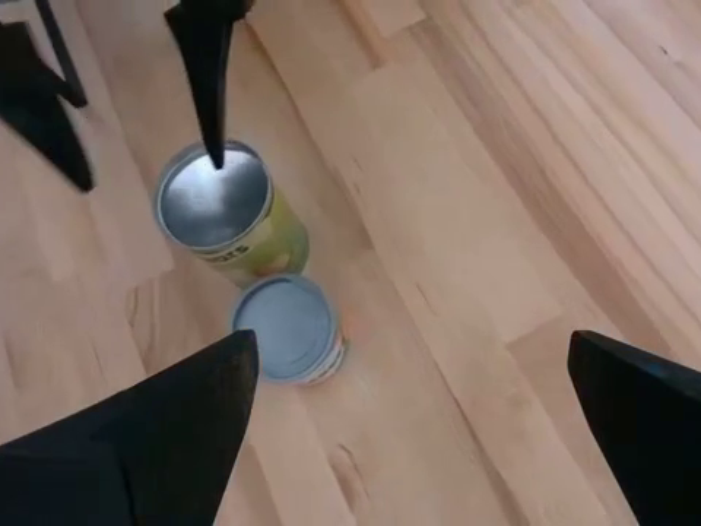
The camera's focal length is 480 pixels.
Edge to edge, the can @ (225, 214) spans 5.7 cm.
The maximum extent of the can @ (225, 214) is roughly 8.5 cm.
